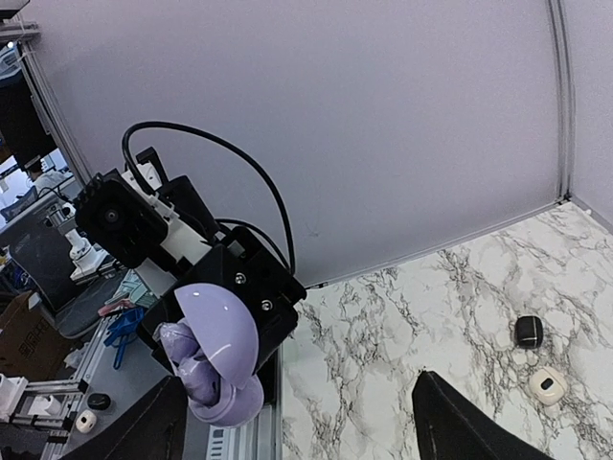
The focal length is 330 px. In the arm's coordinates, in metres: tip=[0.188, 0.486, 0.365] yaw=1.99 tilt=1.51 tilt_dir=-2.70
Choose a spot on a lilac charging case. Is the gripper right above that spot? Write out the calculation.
Lilac charging case: pixel (222, 325)
Spot straight below the gripper: below the image
Gap right in the image ≈ -0.018 m
Gap up in the image ≈ 0.014 m
Image right, in the arm's axes = (cos(yaw), sin(yaw)) = (cos(1.99), sin(1.99)) = (-0.407, 0.913)
Image up, in the arm's axes = (-sin(yaw), cos(yaw)) = (-0.913, -0.407)
Move = gap right × image right + gap up × image up = -0.018 × (-0.407, 0.913) + 0.014 × (-0.913, -0.407) = (-0.005, -0.022) m
New position = tip + move = (0.188, 0.486) + (-0.005, -0.022) = (0.183, 0.464) m
Distance to move = √((-0.005)² + (-0.022)²) = 0.023 m
Lined up (within 0.02 m)? 0.023 ≥ 0.02, so no
